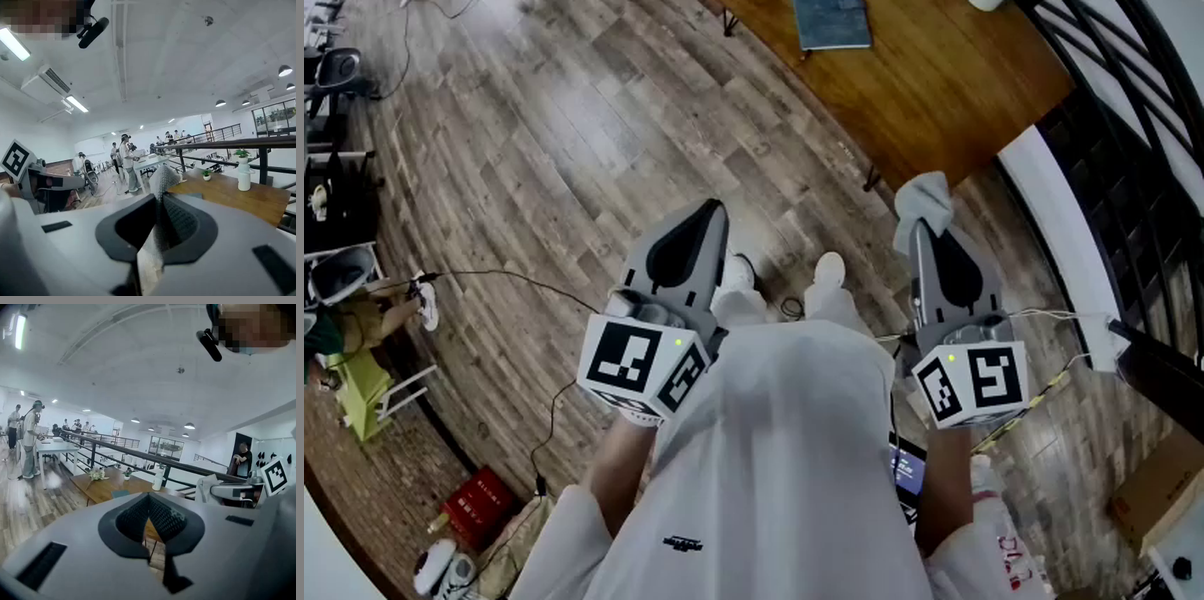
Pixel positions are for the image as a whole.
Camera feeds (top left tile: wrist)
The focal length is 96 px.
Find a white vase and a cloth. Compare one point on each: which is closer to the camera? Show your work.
White vase: at (243, 175), depth: about 43.7 cm
Cloth: at (161, 175), depth: about 10.5 cm
Comparison: 10.5 < 43.7
Answer: cloth
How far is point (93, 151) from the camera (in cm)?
432.2
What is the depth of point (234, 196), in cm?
44.1
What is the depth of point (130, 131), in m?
4.744
